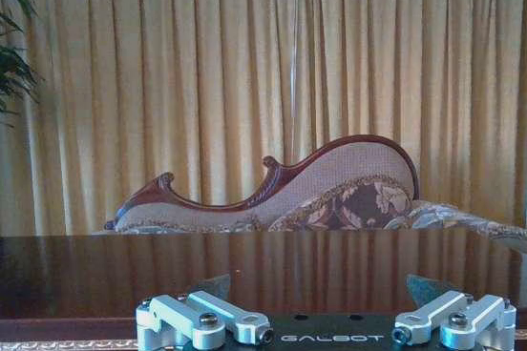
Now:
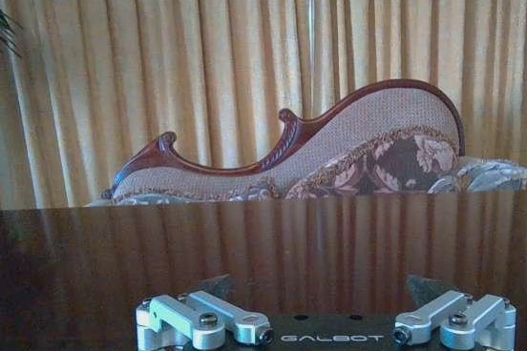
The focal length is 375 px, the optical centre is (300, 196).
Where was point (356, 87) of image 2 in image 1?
[330, 139]
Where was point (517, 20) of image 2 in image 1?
[465, 87]
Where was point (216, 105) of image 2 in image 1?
[208, 149]
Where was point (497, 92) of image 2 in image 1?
[451, 144]
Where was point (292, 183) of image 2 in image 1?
[273, 219]
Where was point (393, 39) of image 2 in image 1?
[362, 98]
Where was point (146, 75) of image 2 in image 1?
[147, 121]
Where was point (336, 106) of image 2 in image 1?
[312, 155]
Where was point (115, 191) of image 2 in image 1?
[117, 222]
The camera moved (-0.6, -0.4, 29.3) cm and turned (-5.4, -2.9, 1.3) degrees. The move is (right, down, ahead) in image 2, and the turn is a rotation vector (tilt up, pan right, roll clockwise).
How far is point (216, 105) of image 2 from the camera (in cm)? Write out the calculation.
Same point in image 1: (208, 149)
Lens distortion: small
Corrected for the turn = (208, 149) rotated by (5.4, 2.9, -1.3) degrees = (225, 115)
Parallax in y = 115 - 105 = 10 px
Pixels from centre = 115 - 196 = -81 px
Depth = (focal length · move down - pixels from centre · move ahead) / parallax = (375 · (-0.4) - (-81) · 29.3) / 10 = (-150 - (-2373.3)) / 10 = 2223.3 / 10 = 222.3 cm
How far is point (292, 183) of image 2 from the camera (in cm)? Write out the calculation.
Same point in image 1: (273, 219)
Lens distortion: small
Corrected for the turn = (273, 219) rotated by (5.4, 2.9, -1.3) degrees = (292, 184)
Parallax in y = 184 - 183 = 1 px, too small to triangulate
Depth ≈ 168.0 cm
